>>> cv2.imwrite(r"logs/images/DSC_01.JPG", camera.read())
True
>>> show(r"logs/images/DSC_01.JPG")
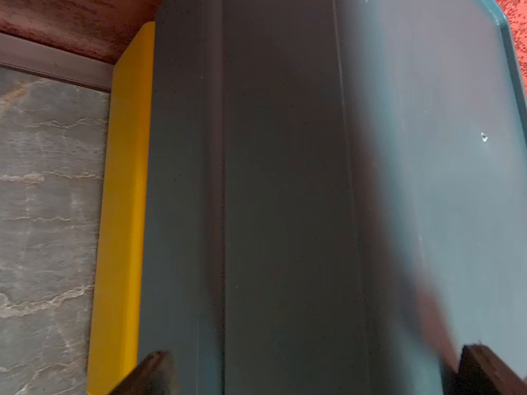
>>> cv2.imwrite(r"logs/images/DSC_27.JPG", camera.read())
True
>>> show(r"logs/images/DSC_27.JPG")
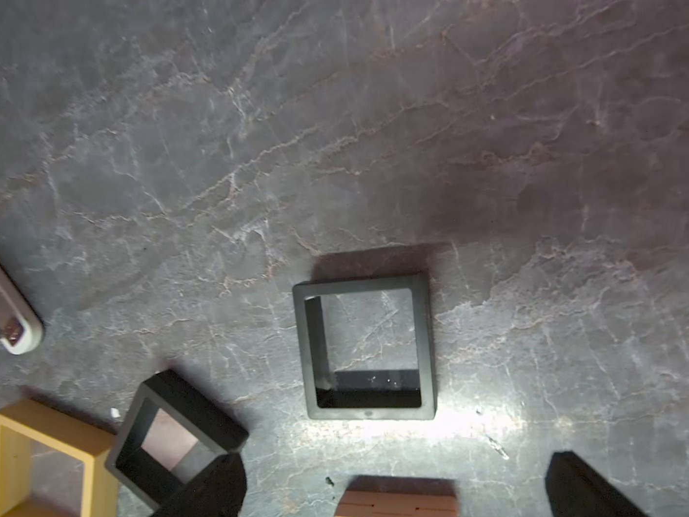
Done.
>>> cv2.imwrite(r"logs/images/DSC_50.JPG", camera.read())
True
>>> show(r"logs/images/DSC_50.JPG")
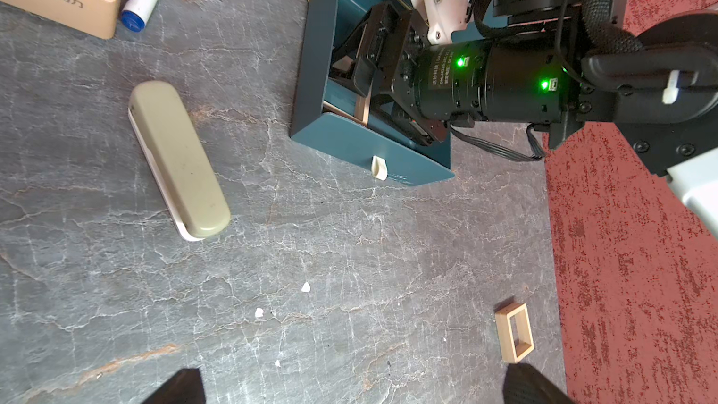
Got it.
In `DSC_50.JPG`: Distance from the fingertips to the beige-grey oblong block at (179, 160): 18.1 cm.
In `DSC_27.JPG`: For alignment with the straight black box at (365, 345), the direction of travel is left.
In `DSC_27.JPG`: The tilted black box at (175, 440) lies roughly 20.4 cm from the fingertips.
